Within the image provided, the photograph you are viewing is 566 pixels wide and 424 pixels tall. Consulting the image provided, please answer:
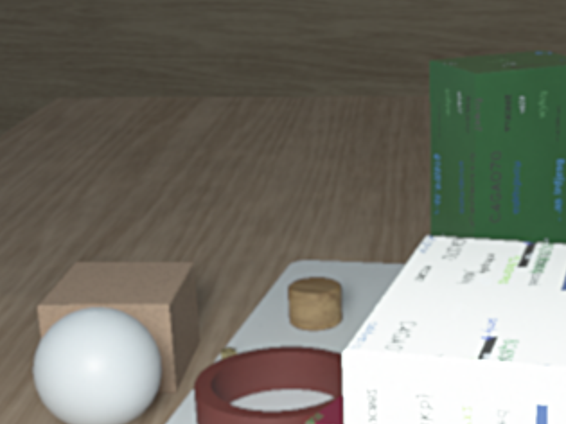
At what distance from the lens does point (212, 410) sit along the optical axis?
0.615m

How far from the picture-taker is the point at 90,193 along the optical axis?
1.128 metres

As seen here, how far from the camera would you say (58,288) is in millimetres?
712

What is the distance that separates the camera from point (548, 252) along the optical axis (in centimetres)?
37.4

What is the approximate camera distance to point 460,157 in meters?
0.756

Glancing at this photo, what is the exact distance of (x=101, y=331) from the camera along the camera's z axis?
0.626 meters
